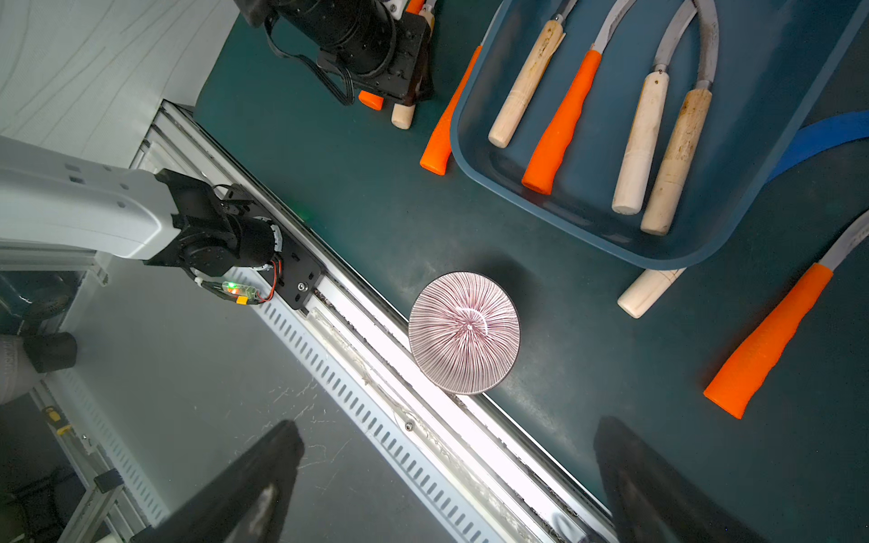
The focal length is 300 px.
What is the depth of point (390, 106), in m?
0.391
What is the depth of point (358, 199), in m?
0.400
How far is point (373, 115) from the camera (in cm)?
39.7
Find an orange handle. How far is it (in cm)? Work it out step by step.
Pixel: (547, 157)
Edges: (534, 190), (589, 51)
Apparent size = sqrt((589 - 534)^2 + (190 - 51)^2) = 149 px
Real size ≈ 14.4 cm
Distance from the camera = focal length * real size / apparent size = 300 * 14.4 / 149 = 29.0 cm
